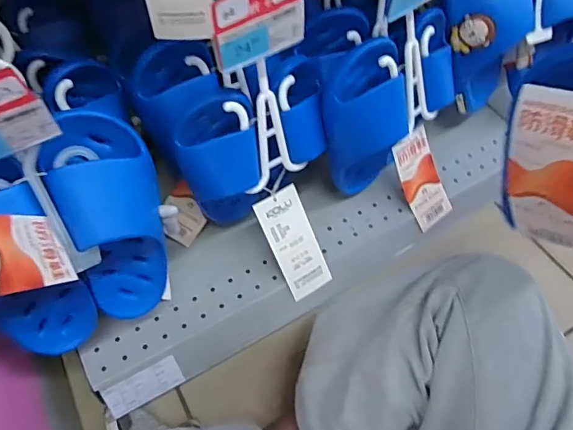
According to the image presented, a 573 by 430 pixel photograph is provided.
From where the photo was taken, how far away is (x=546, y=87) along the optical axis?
1.076 feet

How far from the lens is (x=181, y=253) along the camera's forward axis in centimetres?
62.5

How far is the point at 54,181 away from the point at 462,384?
43.5 cm

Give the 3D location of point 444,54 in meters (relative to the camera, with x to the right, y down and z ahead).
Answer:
(0.192, -0.195, 0.577)

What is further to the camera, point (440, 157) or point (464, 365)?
point (440, 157)

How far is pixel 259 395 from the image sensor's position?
2.081ft

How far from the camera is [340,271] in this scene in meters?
0.632

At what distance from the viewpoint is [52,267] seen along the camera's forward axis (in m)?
0.367

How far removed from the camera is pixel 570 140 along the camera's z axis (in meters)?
0.320

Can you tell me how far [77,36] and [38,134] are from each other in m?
0.292

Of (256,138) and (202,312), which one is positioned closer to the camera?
(256,138)

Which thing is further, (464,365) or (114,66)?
(114,66)

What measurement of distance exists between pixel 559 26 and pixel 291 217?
43.0cm

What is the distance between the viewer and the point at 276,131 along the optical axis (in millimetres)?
493

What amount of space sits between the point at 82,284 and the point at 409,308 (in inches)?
13.85

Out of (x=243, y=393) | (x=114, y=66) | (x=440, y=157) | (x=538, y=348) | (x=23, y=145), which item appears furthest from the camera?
(x=440, y=157)

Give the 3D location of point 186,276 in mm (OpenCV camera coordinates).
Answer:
(-130, 80, 605)

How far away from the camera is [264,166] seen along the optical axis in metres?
0.508

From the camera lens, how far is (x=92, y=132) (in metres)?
0.410

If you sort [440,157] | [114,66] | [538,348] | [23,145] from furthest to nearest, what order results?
[440,157], [114,66], [538,348], [23,145]

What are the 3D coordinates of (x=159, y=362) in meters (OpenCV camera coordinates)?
(-0.152, 0.176, 0.554)

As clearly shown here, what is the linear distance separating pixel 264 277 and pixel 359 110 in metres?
0.239

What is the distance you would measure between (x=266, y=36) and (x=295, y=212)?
0.241m
